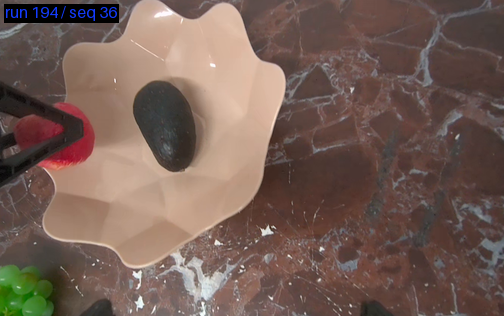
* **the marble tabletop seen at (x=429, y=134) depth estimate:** 25.9 centimetres
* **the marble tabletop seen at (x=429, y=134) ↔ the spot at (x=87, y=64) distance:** 36.0 centimetres
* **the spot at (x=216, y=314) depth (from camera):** 23.1 centimetres
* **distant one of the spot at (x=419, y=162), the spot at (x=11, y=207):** the spot at (x=11, y=207)
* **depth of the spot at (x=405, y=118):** 26.7 centimetres
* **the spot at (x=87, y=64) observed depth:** 27.3 centimetres
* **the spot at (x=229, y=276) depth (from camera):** 24.0 centimetres
